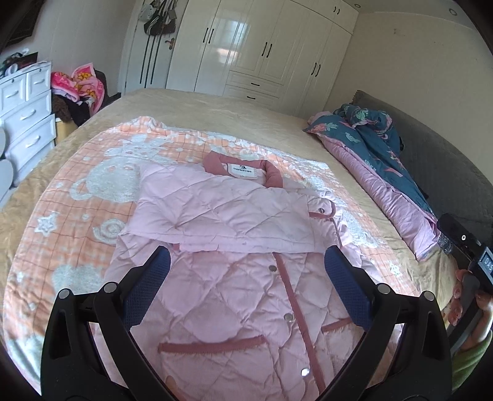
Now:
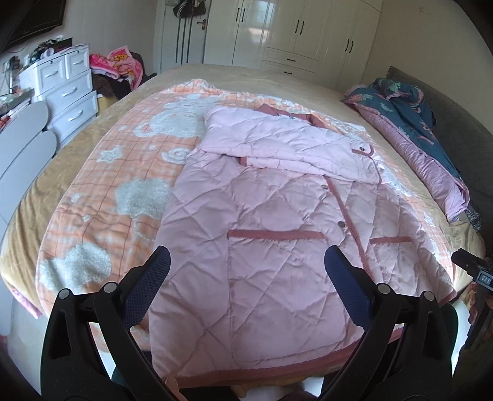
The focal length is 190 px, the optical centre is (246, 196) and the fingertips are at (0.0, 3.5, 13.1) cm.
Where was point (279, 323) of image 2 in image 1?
out of view
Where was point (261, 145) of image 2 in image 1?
[195, 231]
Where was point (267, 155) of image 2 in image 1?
[203, 242]
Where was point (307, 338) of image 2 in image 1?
out of view
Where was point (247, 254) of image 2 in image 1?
[180, 369]
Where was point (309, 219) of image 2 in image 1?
[249, 322]
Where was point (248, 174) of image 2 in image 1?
[181, 265]
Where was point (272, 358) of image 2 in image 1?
out of view
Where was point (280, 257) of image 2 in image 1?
[213, 372]
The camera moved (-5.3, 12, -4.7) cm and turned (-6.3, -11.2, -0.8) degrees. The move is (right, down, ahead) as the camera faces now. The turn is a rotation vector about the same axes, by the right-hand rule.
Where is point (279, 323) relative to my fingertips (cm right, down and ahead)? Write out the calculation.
Match in image 1: out of view, so can't triangulate
Depth by eye ≈ 17.6 cm
Right of the camera ≈ 3.7 cm
Down from the camera ≈ 14.2 cm
From the fingertips = (right, down, depth) − fingertips = (3.7, 14.2, 17.6) − (0.0, 3.5, 13.1) = (3.7, 10.7, 4.5) cm
Between the fingers? no
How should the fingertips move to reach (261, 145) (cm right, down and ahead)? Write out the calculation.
Match in image 1: (195, 231)
Lens distortion: small
Corrected for the turn = (195, 231) rotated by (6.3, 11.2, 0.8) degrees = (233, 208)
Shift in y = 208 − 145 = 63 px
Pixels from centre = 208 − 196 = 12 px
Depth = (focal length × move down − pixels from centre × move ahead) ÷ shift = (190 × 12 − 12 × (-4.7)) ÷ 63 = (2280 − (-56.4)) ÷ 63 = 2336.4 ÷ 63 = 37.1 cm
Right of the camera ≈ 2.9 cm
Down from the camera ≈ -10.2 cm
From the fingertips = (right, down, depth) − fingertips = (2.9, -10.2, 37.1) − (0.0, 3.5, 13.1) = (2.9, -13.7, 24.0) cm
Between the fingers? no
